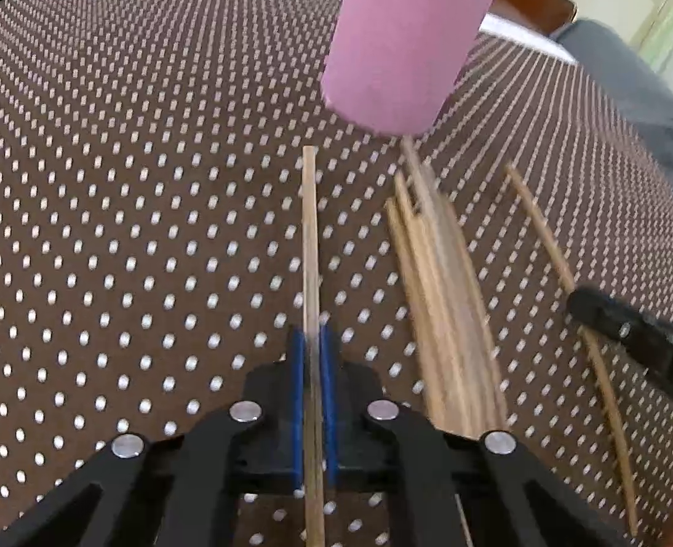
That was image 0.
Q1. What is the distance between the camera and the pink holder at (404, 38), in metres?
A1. 0.163

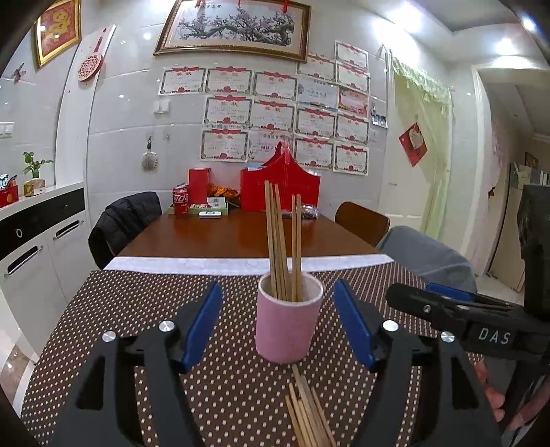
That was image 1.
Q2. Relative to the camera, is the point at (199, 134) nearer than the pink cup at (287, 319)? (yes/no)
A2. no

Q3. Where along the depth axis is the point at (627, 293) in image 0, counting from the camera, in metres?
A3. 0.215

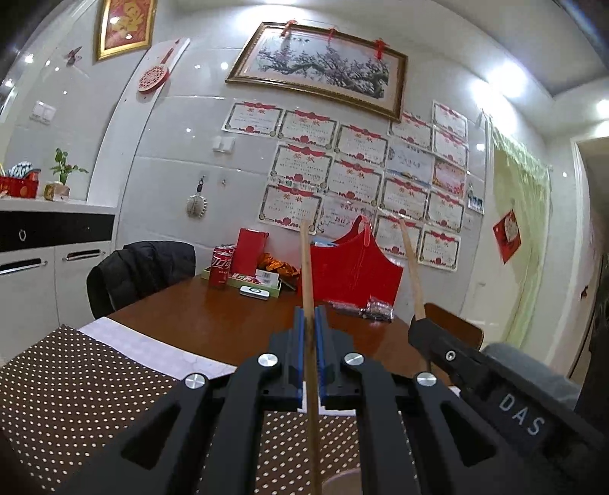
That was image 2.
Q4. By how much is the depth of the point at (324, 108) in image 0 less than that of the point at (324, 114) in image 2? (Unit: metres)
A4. 0.814

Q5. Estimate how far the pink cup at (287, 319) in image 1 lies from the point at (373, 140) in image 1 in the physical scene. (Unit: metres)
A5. 1.469

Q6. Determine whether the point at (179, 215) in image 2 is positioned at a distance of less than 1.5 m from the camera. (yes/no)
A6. yes

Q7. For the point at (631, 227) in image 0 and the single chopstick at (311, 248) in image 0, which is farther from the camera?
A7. point at (631, 227) in image 0

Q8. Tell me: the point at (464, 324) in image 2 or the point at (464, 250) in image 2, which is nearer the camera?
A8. point at (464, 324) in image 2

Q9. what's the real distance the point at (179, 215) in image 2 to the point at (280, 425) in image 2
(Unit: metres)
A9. 1.087

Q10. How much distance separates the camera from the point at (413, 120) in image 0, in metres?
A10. 0.211

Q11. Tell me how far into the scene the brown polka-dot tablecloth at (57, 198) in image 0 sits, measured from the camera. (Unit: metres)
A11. 0.143

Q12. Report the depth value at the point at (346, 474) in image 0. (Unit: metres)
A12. 0.066

